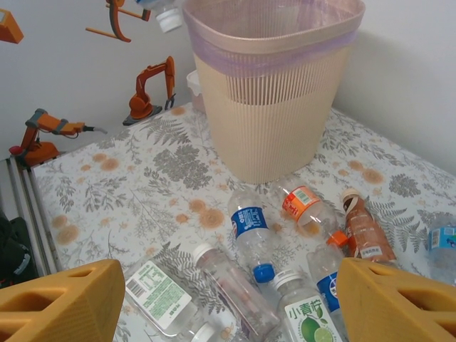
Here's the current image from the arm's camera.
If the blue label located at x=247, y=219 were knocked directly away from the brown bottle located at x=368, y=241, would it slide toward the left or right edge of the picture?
left

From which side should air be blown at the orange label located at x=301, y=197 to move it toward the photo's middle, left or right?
right

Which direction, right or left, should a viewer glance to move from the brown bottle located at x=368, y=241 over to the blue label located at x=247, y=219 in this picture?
left

